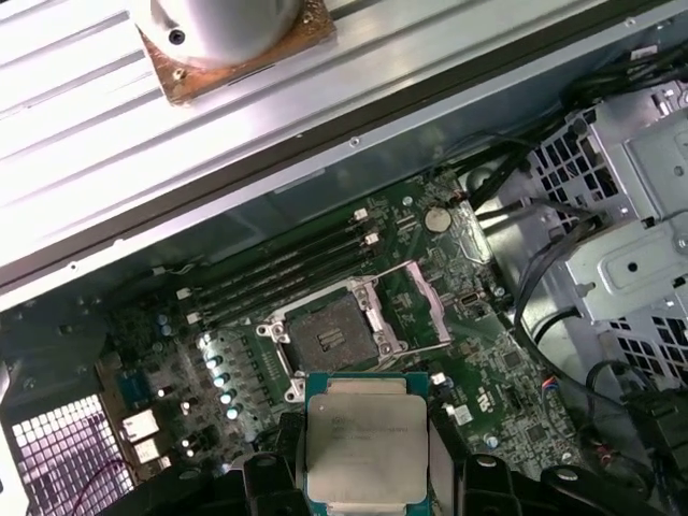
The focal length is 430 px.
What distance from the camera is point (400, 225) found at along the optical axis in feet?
1.109

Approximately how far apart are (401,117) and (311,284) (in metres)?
0.173

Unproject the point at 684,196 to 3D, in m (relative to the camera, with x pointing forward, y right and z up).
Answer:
(0.254, 0.206, 0.040)

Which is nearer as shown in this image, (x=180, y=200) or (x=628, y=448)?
(x=180, y=200)

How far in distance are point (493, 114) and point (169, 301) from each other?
27.2cm

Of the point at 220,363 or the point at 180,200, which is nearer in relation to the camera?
the point at 180,200

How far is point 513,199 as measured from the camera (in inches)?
13.99

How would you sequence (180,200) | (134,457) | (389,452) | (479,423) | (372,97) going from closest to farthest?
1. (389,452)
2. (180,200)
3. (134,457)
4. (479,423)
5. (372,97)

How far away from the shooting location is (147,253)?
0.247 meters

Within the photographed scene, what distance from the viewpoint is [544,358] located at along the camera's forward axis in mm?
320

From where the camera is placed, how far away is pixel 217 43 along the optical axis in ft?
1.101

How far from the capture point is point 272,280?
0.335 metres

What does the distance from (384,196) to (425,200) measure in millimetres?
33

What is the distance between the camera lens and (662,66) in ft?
0.792

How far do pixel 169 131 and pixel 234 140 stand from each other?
0.192 ft

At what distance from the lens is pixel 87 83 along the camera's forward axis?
1.226 feet

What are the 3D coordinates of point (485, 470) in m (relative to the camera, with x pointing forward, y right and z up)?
(0.106, 0.036, -0.052)
